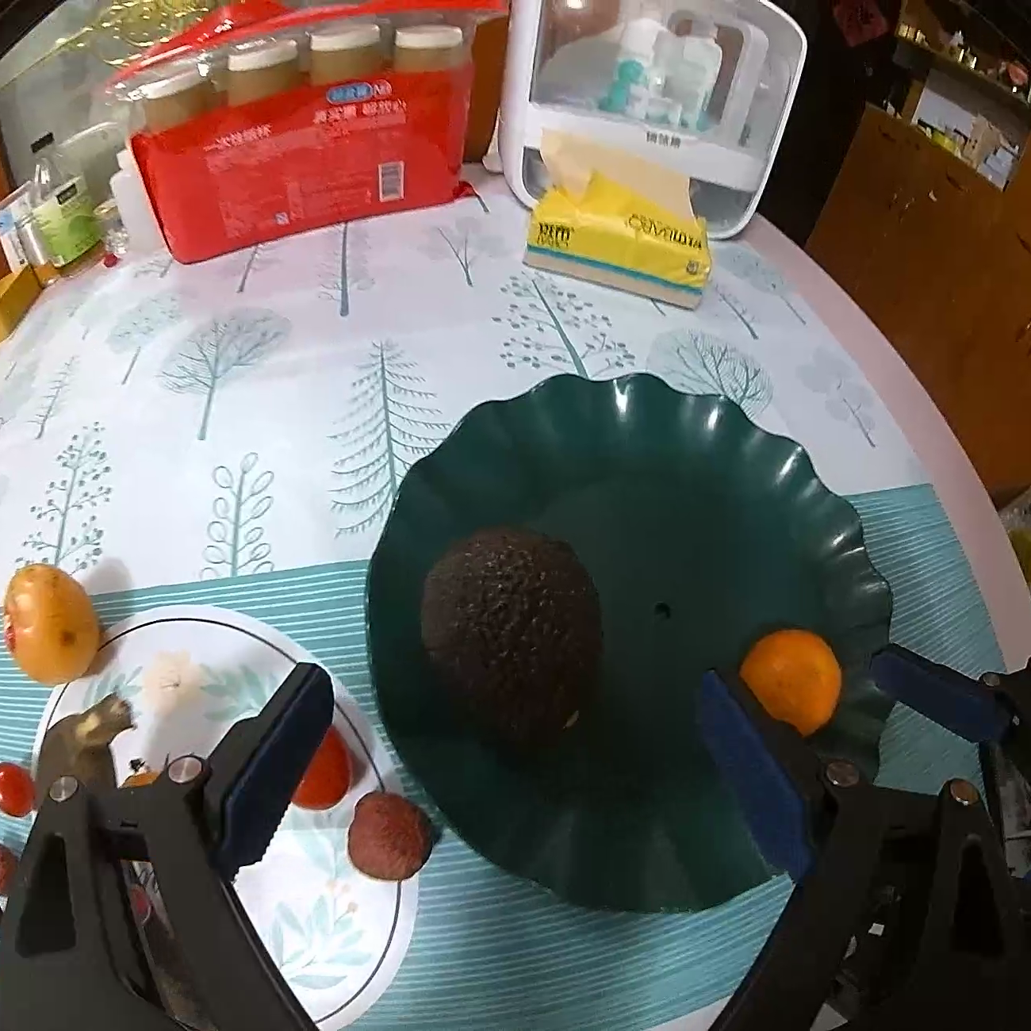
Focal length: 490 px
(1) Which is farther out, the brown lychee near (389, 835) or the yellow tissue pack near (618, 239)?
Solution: The yellow tissue pack lies farther out.
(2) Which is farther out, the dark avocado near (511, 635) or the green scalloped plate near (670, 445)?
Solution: The green scalloped plate lies farther out.
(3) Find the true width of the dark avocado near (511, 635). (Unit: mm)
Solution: Probably around 56 mm.
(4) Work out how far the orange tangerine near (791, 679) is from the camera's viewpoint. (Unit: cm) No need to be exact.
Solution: Its depth is about 16 cm.
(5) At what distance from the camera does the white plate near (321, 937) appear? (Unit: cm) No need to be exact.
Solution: It's 13 cm away.
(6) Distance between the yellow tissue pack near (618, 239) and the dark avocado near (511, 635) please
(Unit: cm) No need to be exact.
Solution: 29 cm or so.
